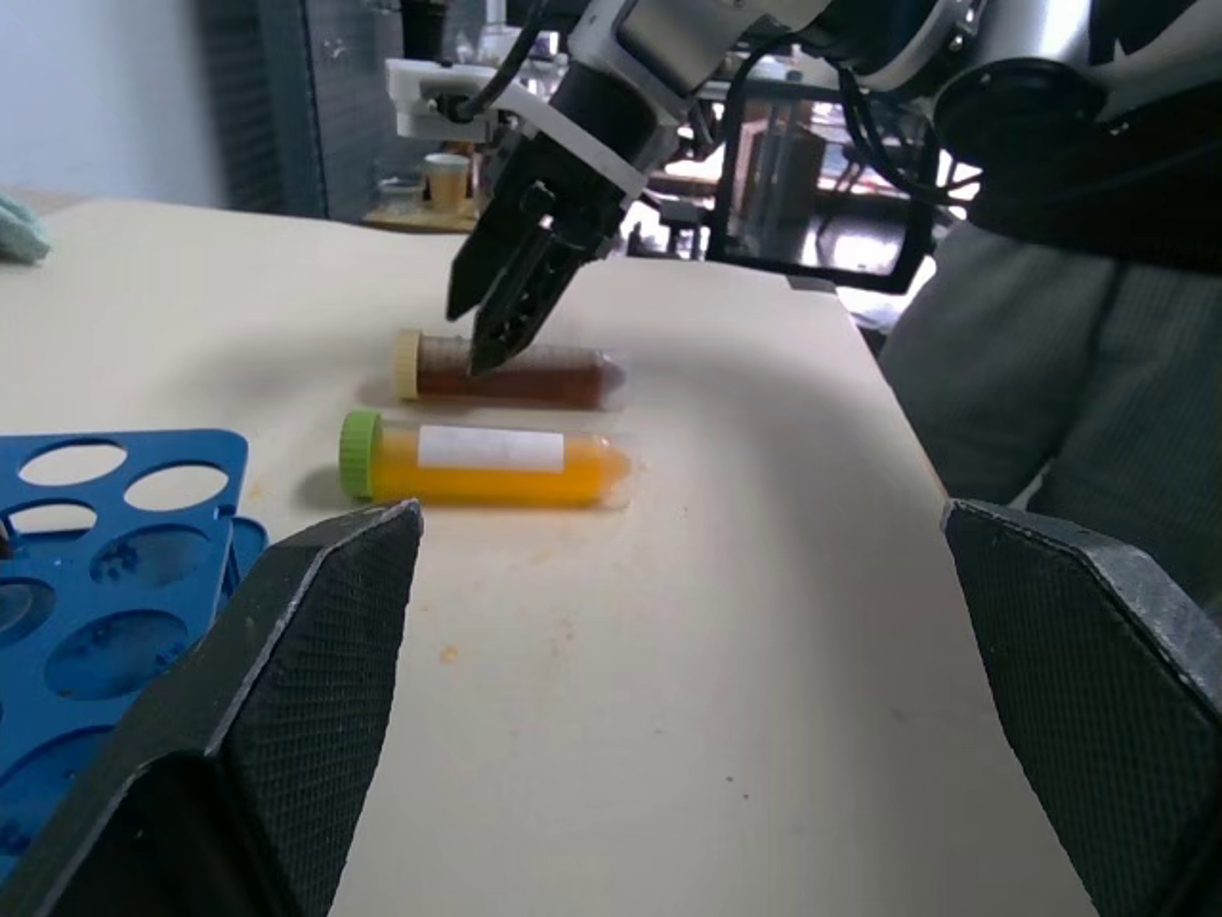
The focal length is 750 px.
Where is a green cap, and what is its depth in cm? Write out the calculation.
Pixel: (363, 425)
Opposite edges: (360, 411), (360, 497)
Span in pixels = 497 - 411 = 86 px
True span ≈ 3.3 cm
Distance from the camera = focal length · true span / span in pixels = 750 · 3.3 / 86 = 28.8 cm
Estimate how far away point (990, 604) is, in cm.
8.8
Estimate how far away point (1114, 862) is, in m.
0.067
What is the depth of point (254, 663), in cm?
6.1
